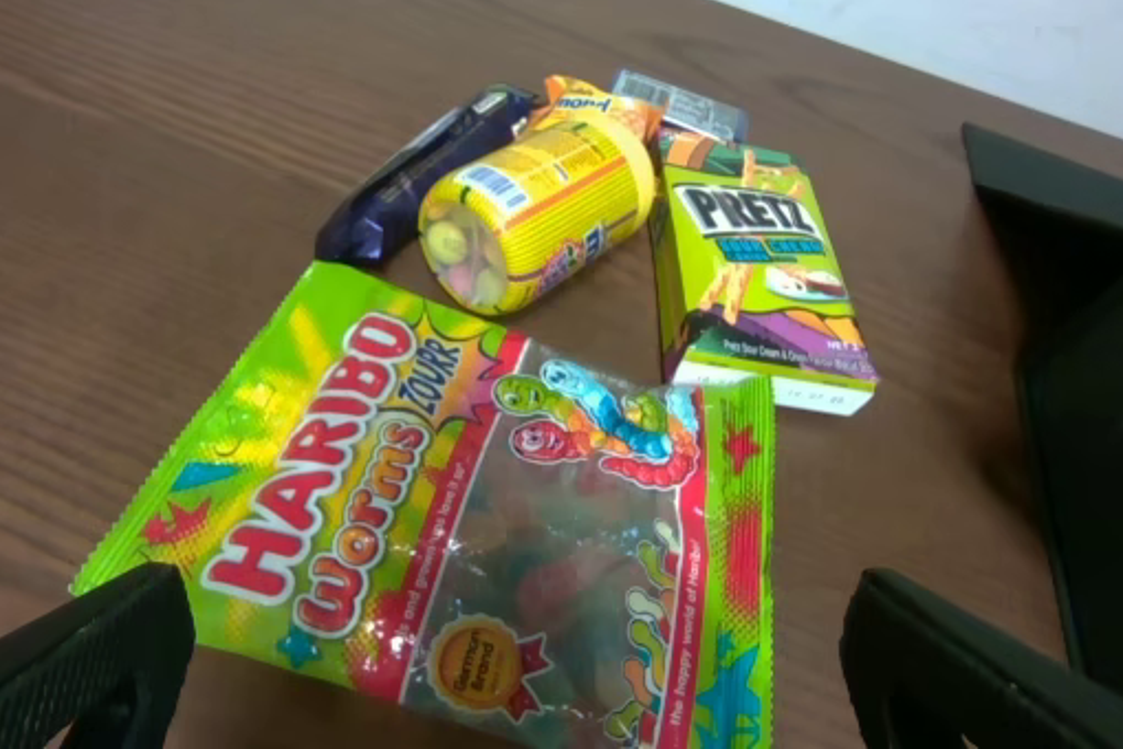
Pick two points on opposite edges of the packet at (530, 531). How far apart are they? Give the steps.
Physical size ≈ 18.5 cm
Opposite edges: (181, 435), (769, 597)
Size in the image = sqrt((769 - 181)^2 + (597 - 435)^2) = 610 px
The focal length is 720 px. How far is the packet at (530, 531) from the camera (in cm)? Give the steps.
Distance = focal length * physical size / size in the image = 720 * 18.5 / 610 = 21.8 cm
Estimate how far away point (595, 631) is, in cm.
19.5
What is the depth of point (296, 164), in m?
0.33
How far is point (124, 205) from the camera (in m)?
0.29
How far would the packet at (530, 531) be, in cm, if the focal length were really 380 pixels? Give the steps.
Distance = focal length * physical size / size in the image = 380 * 18.5 / 610 = 11.5 cm
